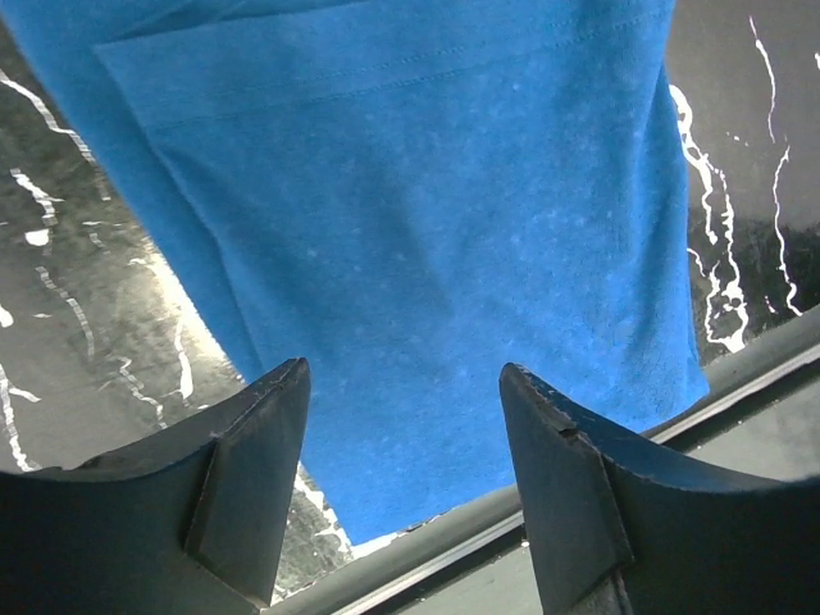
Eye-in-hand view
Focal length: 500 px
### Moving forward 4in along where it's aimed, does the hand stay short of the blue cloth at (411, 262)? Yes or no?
no

